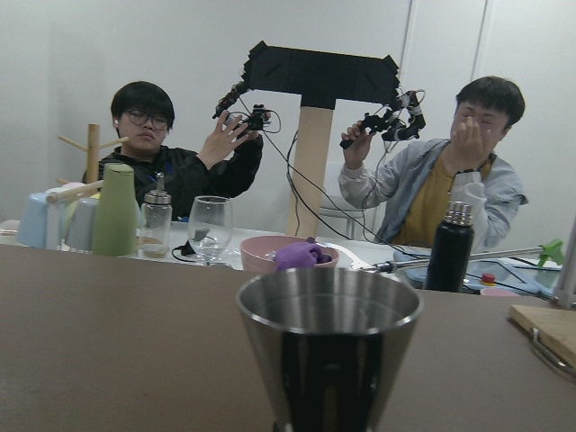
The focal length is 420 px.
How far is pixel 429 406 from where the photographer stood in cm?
36.5

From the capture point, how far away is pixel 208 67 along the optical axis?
2.39 meters

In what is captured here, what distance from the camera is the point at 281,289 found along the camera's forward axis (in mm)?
234

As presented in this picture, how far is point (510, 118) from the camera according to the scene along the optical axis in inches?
51.56

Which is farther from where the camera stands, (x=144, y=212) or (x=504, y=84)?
(x=504, y=84)

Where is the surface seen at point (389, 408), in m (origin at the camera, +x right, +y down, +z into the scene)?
(0.086, 0.162, 0.357)

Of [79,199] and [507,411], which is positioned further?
[79,199]

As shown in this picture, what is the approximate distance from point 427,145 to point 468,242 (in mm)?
872

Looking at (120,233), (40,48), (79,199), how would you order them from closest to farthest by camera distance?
(120,233), (79,199), (40,48)

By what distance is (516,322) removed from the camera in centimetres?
56.6

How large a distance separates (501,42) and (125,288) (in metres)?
2.59

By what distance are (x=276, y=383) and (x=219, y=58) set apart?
2.44 m

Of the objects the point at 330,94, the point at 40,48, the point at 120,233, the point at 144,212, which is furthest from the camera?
the point at 40,48

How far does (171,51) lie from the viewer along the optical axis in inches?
92.93

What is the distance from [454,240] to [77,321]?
2.054ft

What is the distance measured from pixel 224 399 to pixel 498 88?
50.81 inches

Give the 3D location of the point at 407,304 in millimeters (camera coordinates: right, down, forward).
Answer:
(58, 42, 204)

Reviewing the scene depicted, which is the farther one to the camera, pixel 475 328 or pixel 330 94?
pixel 330 94

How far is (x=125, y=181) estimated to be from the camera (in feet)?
2.25

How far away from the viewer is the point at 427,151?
5.088 feet

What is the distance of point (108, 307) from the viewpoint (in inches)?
18.87

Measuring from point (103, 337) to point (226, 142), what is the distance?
96.7 cm

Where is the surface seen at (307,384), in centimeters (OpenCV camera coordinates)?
(0.8, 6.7, 16.8)
